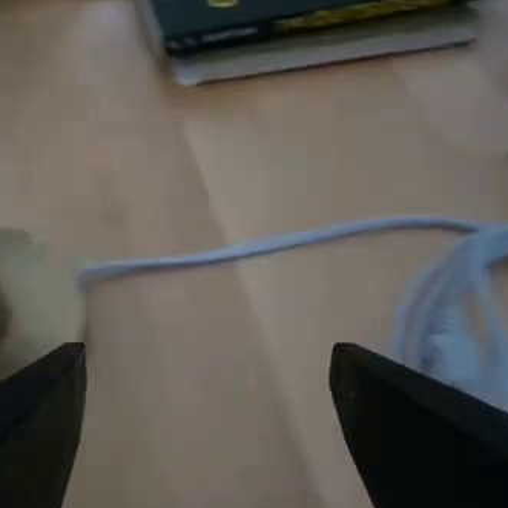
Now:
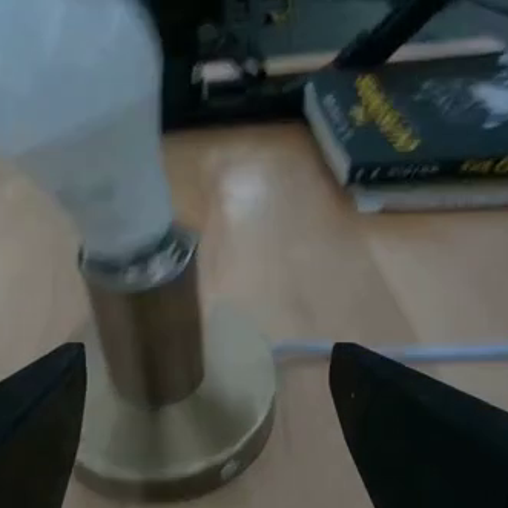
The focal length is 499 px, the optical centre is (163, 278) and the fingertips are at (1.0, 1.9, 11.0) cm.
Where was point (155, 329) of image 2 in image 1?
out of view
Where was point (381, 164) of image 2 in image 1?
[194, 32]
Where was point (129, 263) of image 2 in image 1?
out of view
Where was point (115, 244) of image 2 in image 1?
out of view
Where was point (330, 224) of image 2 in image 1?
[149, 106]
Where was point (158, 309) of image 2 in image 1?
out of view
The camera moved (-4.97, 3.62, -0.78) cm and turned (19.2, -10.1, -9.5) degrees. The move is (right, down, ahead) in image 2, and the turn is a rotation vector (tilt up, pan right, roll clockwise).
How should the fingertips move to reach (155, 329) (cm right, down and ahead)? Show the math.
Match in image 1: out of view, so can't triangulate
Depth by eye ≈ 16.3 cm
Right of the camera = (x − centre x) × depth ÷ focal length = (155 − 163) × 16.3 ÷ 499 = -0.3 cm
Down from the camera = (y − centre y) × depth ÷ focal length = (329 − 278) × 16.3 ÷ 499 = 1.7 cm
From the fingertips = (right, down, depth) − fingertips = (-0.3, 1.7, 16.3) − (1.0, 1.9, 11.0) = (-1.3, -0.2, 5.3) cm
Between the fingers? no
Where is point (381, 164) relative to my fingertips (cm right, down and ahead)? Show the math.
Match in image 1: (194, 32)
Lens distortion: small
With the camera's turn undone = (194, 32) rotated by (-19.2, 10.1, 9.5) degrees = (302, 226)
Parallax in x = 302 − 381 = -79 px
Pixels from centre = 302 − 163 = 139 px
Depth = (focal length × move right − pixels from centre × move ahead) ÷ parallax = (499 × (-4.97) − 139 × (-0.78)) ÷ (-79) = (-2480.03 − (-108.42)) ÷ (-79) = -2371.61 ÷ (-79) = 30.0 cm
Right of the camera = (x − centre x) × depth ÷ focal length = (381 − 163) × 30.0 ÷ 499 = 13.1 cm
Down from the camera = (y − centre y) × depth ÷ focal length = (164 − 278) × 30.0 ÷ 499 = -6.9 cm
From the fingertips = (right, down, depth) − fingertips = (13.1, -6.9, 30.0) − (1.0, 1.9, 11.0) = (12.1, -8.8, 19.0) cm
Between the fingers? no
